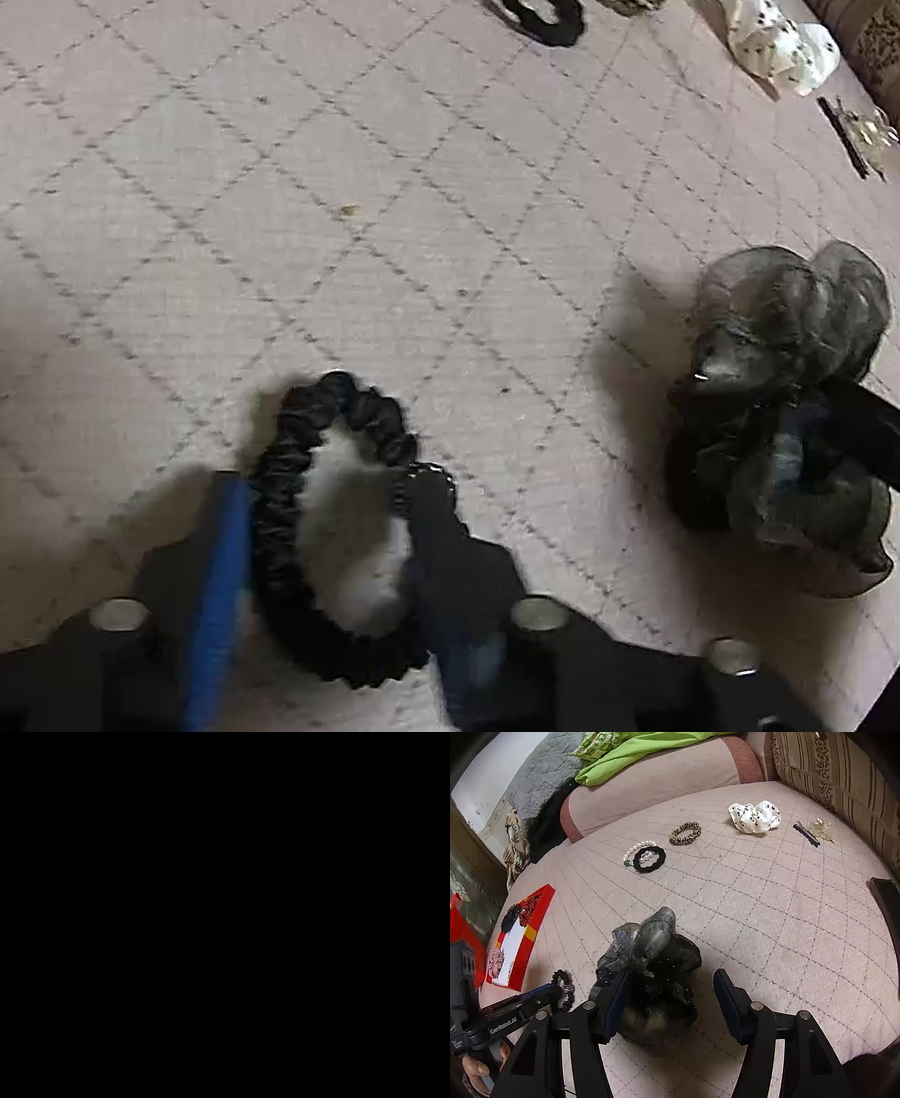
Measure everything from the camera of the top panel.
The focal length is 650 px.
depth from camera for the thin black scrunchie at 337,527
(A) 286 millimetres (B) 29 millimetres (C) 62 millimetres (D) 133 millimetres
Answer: D
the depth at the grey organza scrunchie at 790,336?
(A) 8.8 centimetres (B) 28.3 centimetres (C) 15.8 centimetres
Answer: C
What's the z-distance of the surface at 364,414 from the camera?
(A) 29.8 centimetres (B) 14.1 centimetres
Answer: B
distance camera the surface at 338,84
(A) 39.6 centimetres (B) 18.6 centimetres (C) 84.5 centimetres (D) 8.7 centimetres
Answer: B
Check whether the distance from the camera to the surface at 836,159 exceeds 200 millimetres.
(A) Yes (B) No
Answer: A
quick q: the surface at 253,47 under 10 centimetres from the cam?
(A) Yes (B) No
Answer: B
